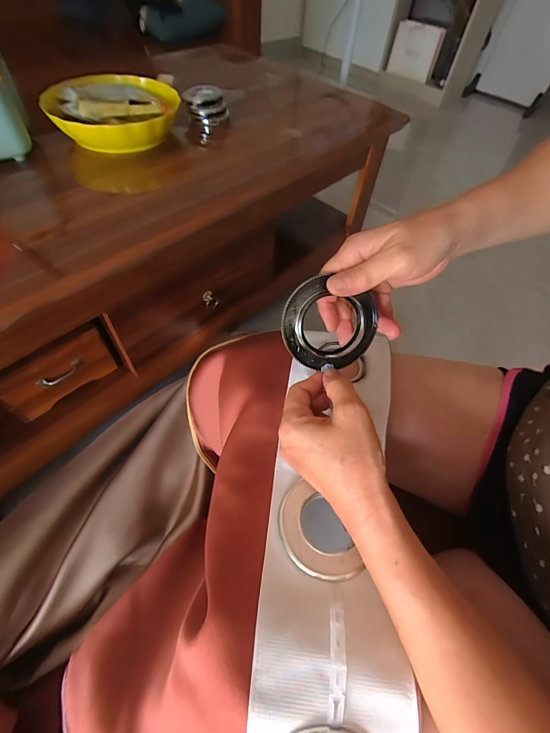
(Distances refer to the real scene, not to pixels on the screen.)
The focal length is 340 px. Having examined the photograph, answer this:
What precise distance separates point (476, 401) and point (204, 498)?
44.4 centimetres

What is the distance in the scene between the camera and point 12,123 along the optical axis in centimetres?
53.2

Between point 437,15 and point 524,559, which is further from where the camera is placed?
point 437,15

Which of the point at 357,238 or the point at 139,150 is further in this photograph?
the point at 139,150

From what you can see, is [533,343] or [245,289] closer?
[245,289]

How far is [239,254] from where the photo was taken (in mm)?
712

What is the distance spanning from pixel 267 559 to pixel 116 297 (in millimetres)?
462

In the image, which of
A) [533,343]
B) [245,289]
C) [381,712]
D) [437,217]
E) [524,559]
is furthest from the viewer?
[533,343]

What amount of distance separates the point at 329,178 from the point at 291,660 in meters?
0.844

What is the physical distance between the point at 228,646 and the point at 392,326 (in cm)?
25.5

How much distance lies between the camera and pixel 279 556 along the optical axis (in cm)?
25.7

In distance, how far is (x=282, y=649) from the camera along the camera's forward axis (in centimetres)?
21.7

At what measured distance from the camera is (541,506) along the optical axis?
0.897 ft

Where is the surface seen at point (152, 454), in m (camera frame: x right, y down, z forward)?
(-0.225, 0.162, 0.622)

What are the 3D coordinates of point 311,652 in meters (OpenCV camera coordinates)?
(0.024, 0.183, 0.216)

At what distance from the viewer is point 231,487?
0.941ft

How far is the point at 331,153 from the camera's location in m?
0.707

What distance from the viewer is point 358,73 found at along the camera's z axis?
2206mm

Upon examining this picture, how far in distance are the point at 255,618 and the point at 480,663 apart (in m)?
0.132

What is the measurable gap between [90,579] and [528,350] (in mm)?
1238

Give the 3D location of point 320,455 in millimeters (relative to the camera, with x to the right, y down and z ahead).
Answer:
(31, 62, 236)

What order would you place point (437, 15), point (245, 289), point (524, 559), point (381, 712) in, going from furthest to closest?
1. point (437, 15)
2. point (245, 289)
3. point (524, 559)
4. point (381, 712)

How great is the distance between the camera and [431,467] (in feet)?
1.189
